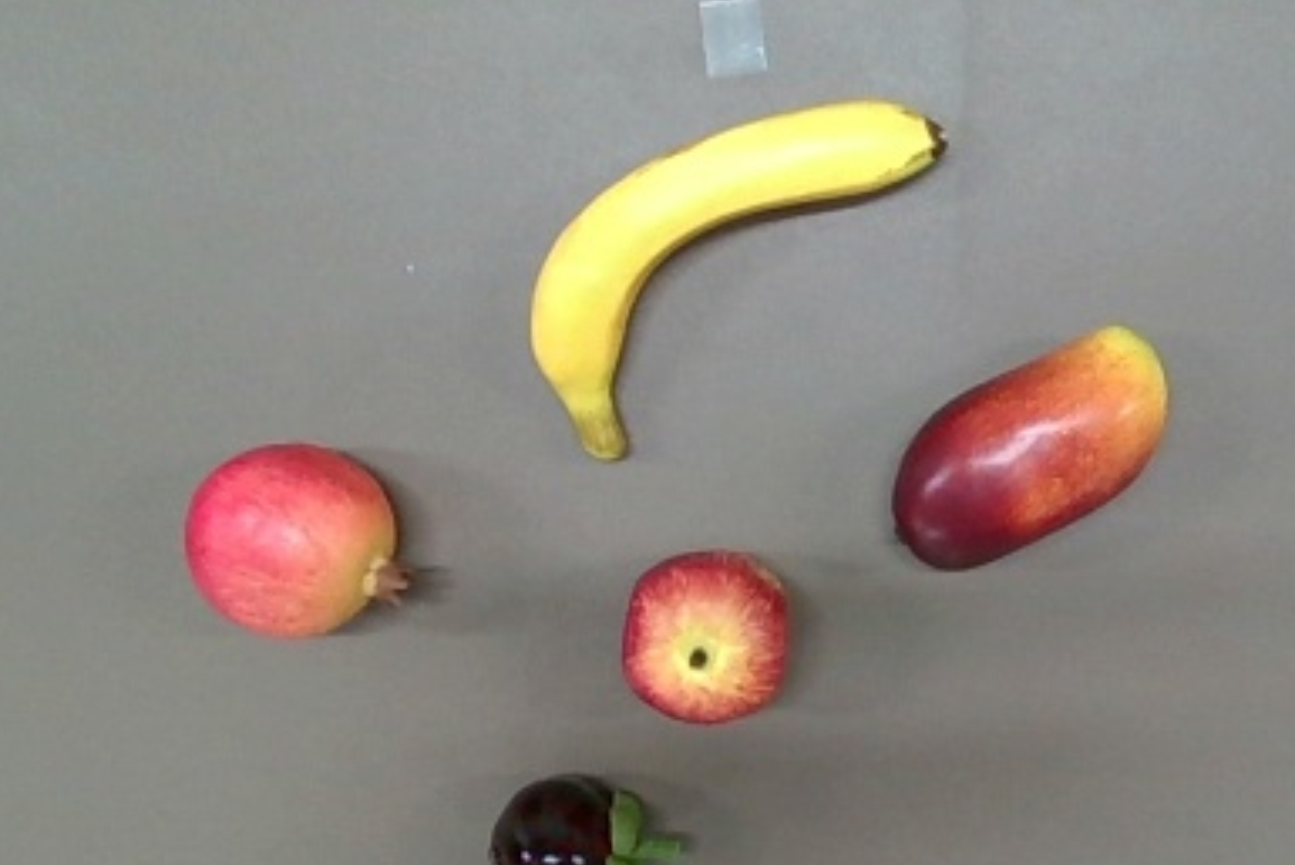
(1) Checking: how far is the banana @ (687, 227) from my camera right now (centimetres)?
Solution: 50.8 centimetres.
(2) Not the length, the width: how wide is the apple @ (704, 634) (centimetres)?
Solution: 6.4 centimetres.
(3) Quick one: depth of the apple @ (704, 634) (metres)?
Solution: 0.500 metres.
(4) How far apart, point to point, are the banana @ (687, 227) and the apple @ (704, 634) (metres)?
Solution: 0.158 metres.
